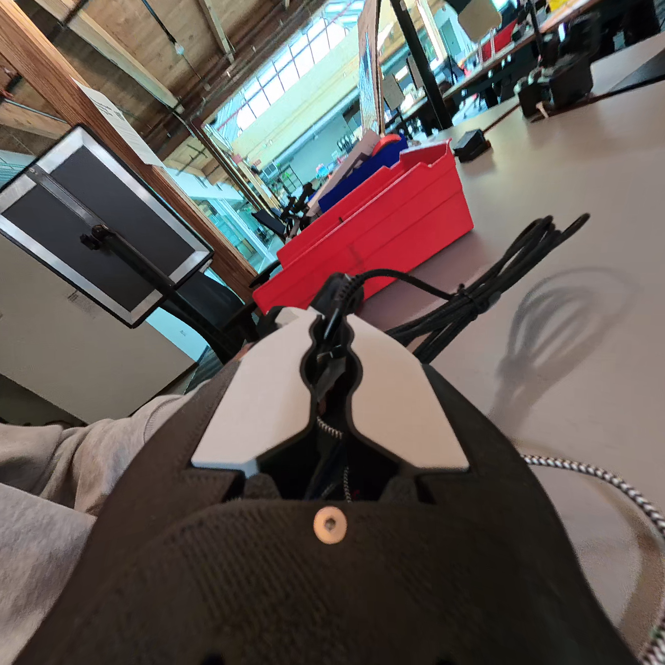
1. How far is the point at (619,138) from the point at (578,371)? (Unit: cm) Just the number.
30.9
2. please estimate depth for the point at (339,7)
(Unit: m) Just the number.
4.870
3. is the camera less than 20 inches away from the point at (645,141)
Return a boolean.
true
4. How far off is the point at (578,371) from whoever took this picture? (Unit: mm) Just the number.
152
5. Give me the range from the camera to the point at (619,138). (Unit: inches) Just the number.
11.4
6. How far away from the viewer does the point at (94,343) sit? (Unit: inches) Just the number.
146.8
